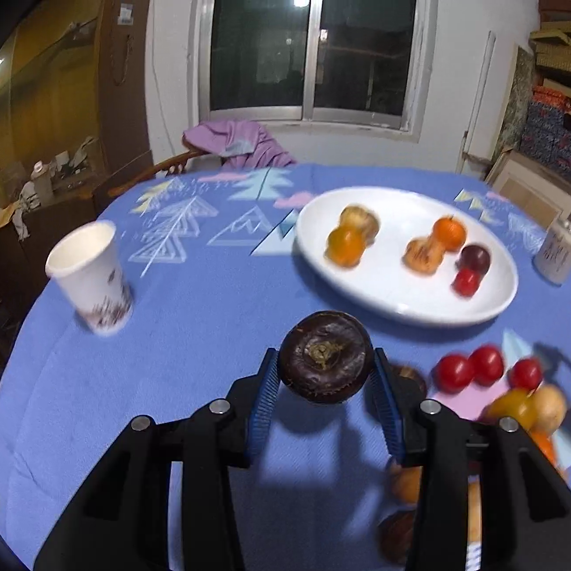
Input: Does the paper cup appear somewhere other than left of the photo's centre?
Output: no
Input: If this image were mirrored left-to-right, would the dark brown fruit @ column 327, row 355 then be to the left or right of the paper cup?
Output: left
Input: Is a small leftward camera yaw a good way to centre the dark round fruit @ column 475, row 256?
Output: no
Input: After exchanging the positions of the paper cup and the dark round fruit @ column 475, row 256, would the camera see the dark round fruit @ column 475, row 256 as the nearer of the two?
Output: yes
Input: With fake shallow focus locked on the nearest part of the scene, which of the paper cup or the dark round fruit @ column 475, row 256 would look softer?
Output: the dark round fruit
